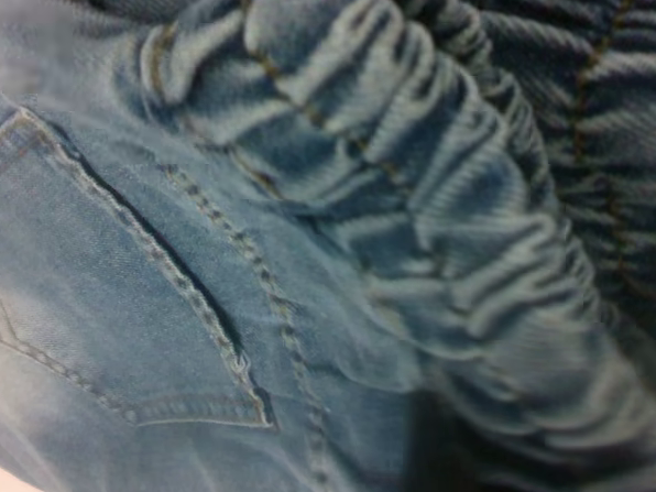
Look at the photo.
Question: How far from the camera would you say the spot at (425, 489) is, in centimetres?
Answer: ~9.1 cm

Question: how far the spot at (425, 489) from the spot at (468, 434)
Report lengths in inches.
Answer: ~1.5 in

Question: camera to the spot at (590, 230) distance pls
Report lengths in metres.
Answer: ~0.123 m

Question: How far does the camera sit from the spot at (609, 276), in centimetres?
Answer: ~12.3 cm

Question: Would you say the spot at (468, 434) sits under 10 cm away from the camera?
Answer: no

